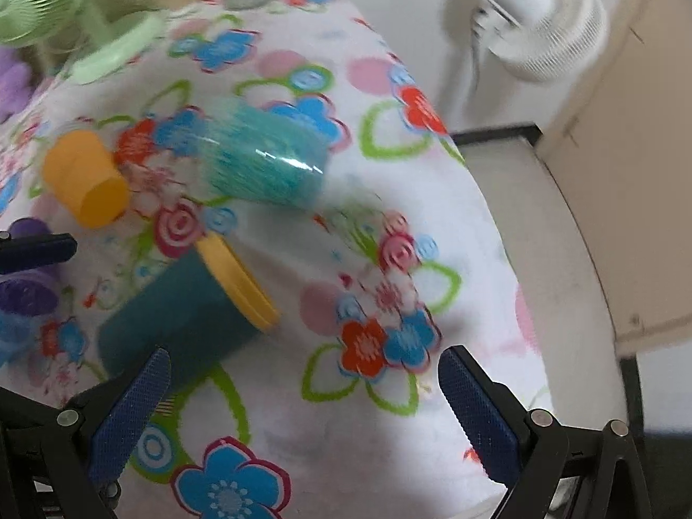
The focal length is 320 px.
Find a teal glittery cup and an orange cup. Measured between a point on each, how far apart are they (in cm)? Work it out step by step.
Teal glittery cup: pixel (260, 156), depth ~ 18.9 cm
Orange cup: pixel (82, 175), depth ~ 21.0 cm
Offset in the image plane ~ 15.1 cm
Depth offset = 21.0 - 18.9 = 2.1 cm
Total distance = sqrt(offset in the image plane**2 + depth offset**2) = sqrt(15.1**2 + 2.1**2) = 15.2 cm
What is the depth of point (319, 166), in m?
0.19
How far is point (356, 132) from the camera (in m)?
0.26
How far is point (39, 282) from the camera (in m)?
0.19
